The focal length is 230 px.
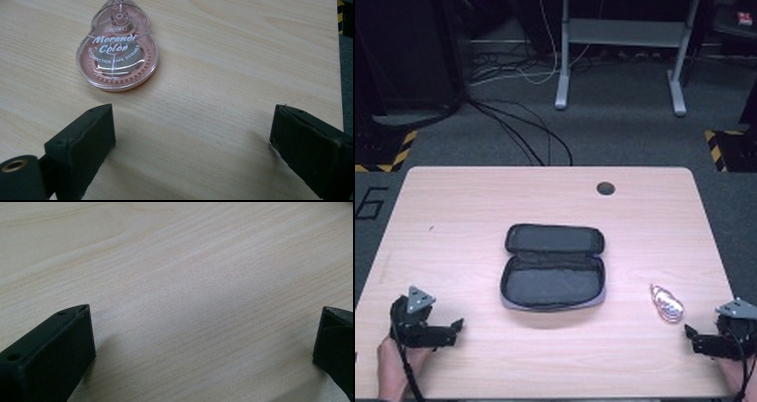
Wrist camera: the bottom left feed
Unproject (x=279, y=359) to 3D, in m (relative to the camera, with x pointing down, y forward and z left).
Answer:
(0.026, 0.102, -0.047)

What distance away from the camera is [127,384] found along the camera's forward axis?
9.9 cm

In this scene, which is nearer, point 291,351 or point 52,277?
point 291,351

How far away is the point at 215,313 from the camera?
4.41 inches

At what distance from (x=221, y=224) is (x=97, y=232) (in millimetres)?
75

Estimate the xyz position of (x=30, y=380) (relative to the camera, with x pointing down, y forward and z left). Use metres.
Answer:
(0.020, 0.058, 0.037)

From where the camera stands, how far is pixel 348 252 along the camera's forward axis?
127mm

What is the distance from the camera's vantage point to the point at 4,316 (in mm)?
116

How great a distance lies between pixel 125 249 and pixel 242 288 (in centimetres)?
7.0

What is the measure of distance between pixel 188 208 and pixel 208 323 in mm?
79

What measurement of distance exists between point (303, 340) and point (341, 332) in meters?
0.03

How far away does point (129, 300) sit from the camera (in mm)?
117

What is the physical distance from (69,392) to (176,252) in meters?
0.09

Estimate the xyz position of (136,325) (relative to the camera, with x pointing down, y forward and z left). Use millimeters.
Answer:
(11, 112, 19)

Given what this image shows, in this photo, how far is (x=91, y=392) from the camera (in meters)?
0.10

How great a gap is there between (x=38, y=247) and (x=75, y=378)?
0.309 ft

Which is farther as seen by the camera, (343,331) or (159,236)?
(159,236)

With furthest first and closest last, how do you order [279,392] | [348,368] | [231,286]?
[231,286] → [279,392] → [348,368]

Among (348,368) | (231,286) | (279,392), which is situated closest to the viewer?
(348,368)

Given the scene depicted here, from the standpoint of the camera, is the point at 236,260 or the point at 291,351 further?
the point at 236,260

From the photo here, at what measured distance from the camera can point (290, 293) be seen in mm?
115

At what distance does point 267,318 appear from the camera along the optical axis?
4.34 inches

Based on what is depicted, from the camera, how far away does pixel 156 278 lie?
0.12 m
